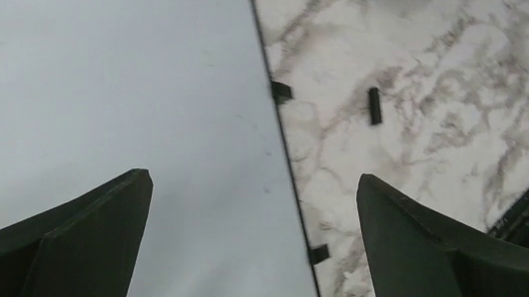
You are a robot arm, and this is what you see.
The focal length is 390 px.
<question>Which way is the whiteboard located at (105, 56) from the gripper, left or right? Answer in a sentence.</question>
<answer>From the hand's current position, the whiteboard located at (105, 56) is to the left.</answer>
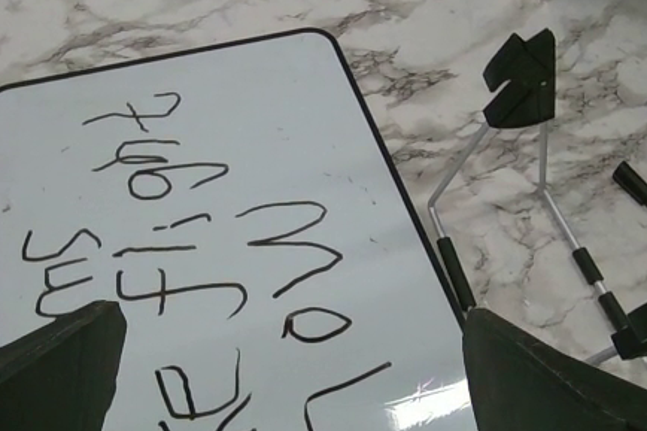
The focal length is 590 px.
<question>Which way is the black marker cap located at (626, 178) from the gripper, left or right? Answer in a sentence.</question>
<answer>From the hand's current position, the black marker cap located at (626, 178) is to the right.</answer>
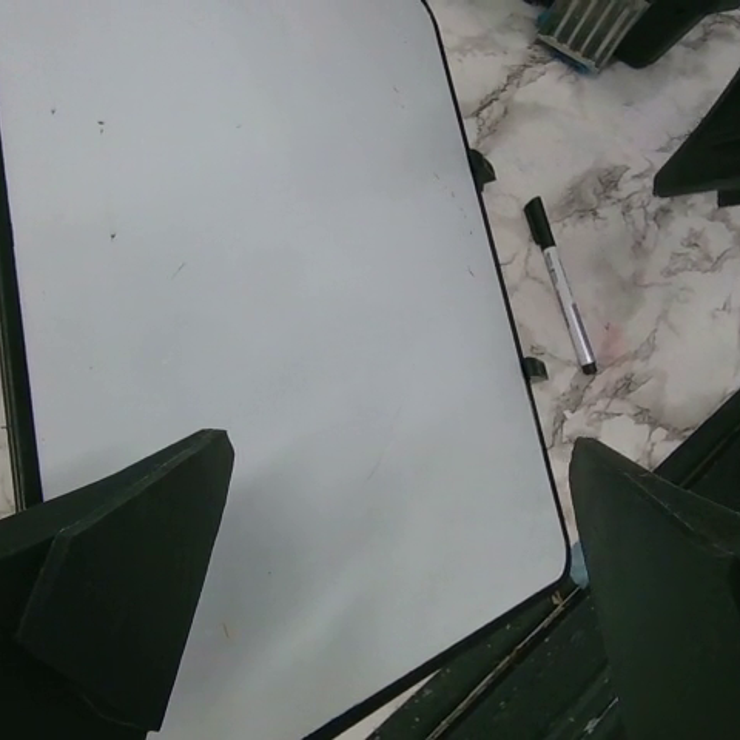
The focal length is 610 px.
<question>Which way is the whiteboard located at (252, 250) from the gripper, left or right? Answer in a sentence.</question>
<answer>From the hand's current position, the whiteboard located at (252, 250) is to the left.</answer>
